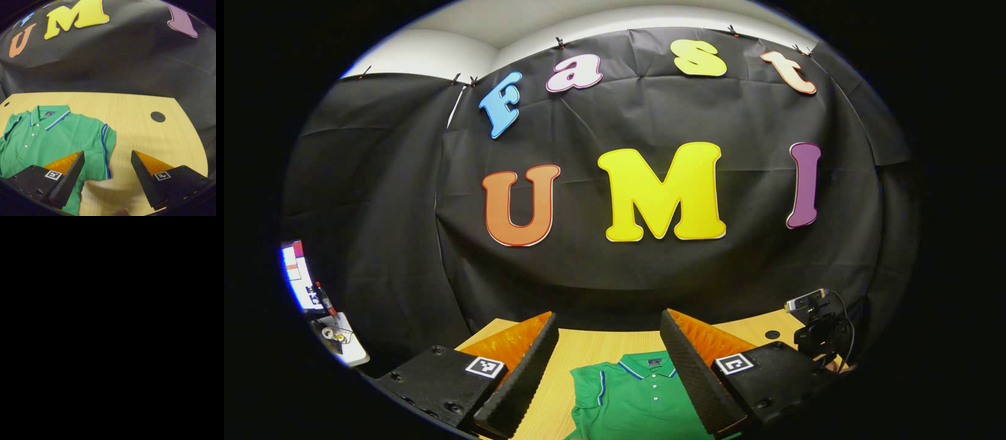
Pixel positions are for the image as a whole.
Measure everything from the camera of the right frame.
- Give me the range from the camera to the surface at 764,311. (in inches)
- 18.7 in.
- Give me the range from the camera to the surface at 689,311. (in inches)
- 19.8 in.
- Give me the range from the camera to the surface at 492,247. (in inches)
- 21.4 in.
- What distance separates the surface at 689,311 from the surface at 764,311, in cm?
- Around 32.2 cm, point to point.
